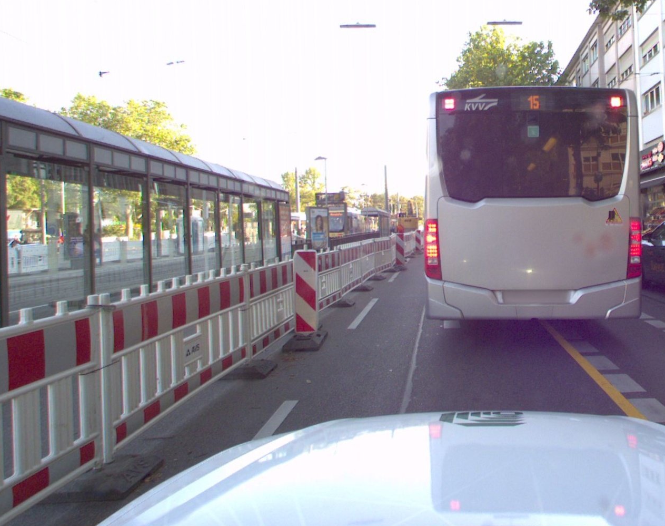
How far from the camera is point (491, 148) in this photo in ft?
18.0

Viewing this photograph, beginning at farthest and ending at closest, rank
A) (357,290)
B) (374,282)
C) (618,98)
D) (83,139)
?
(374,282), (357,290), (83,139), (618,98)

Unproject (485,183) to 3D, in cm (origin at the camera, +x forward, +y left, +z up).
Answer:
(551, -172, 87)

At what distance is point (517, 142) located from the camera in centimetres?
536

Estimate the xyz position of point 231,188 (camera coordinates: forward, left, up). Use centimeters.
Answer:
(1266, 213, 170)

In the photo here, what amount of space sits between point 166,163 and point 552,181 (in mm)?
6900

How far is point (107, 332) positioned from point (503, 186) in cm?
388

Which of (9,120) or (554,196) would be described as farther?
(9,120)

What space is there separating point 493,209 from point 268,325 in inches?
115

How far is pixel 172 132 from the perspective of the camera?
72569 mm

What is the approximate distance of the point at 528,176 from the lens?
5337 mm

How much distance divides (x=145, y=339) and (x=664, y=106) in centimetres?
2616

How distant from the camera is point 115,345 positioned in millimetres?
3681

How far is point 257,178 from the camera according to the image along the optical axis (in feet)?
50.3

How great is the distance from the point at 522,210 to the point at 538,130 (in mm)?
905

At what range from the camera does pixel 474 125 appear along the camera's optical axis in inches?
217

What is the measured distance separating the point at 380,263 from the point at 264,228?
3.24m

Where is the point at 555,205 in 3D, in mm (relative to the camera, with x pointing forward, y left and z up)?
(5304, -2486, 613)

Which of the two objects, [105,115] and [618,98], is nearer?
[618,98]

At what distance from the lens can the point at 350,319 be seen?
842 centimetres

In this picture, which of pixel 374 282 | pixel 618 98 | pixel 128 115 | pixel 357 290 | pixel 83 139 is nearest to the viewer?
pixel 618 98

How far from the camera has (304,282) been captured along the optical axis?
6.91 meters

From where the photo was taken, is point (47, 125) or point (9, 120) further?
point (47, 125)
